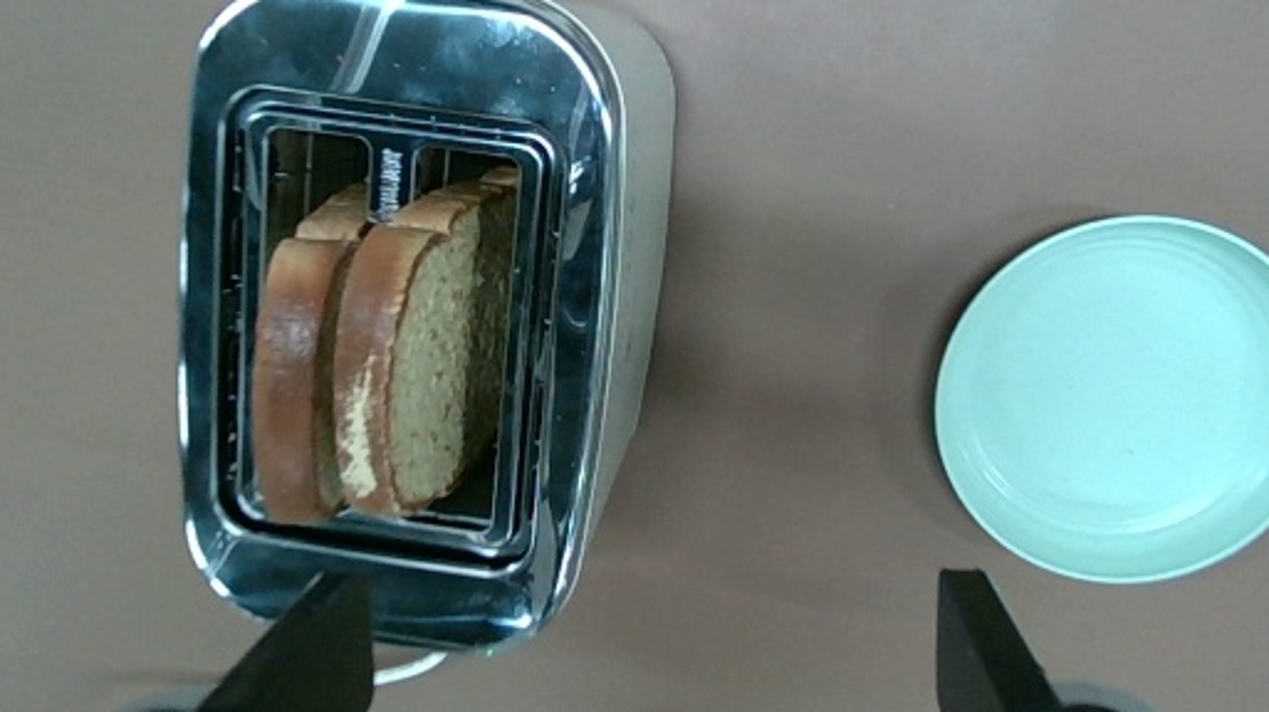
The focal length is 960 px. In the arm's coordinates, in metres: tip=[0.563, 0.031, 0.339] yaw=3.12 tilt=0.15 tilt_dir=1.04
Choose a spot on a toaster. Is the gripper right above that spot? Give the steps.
Toaster: pixel (399, 77)
Going straight down, the gripper lands at: (745, 199)
Gap right in the image: about -0.105 m
Gap up in the image: about 0.077 m
Image right, in the arm's axes = (cos(yaw), sin(yaw)) = (cos(3.12), sin(3.12)) = (-1.000, 0.022)
Image up, in the arm's axes = (-sin(yaw), cos(yaw)) = (-0.022, -1.000)
Move = gap right * image right + gap up * image up = -0.105 * (-1.000, 0.022) + 0.077 * (-0.022, -1.000) = (0.103, -0.079) m
Goal = tip + move = (0.563, 0.031) + (0.103, -0.079) = (0.666, -0.048) m
Length of the move = sqrt(0.103^2 + (-0.079)^2) = 0.130 m
Lined up (within 0.02 m)? 0.130 >= 0.02, so no
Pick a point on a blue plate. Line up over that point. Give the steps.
Blue plate: pixel (1136, 384)
Going straight down, the gripper lands at: (745, 199)
Gap right in the image: about 0.205 m
Gap up in the image: about -0.099 m
Image right, in the arm's axes = (cos(yaw), sin(yaw)) = (cos(3.12), sin(3.12)) = (-1.000, 0.022)
Image up, in the arm's axes = (-sin(yaw), cos(yaw)) = (-0.022, -1.000)
Move = gap right * image right + gap up * image up = 0.205 * (-1.000, 0.022) + (-0.099) * (-0.022, -1.000) = (-0.203, 0.104) m
Goal = tip + move = (0.563, 0.031) + (-0.203, 0.104) = (0.360, 0.135) m
Length of the move = sqrt((-0.203)^2 + 0.104^2) = 0.228 m
Already lined up (within 0.02 m)? 0.228 >= 0.02, so no
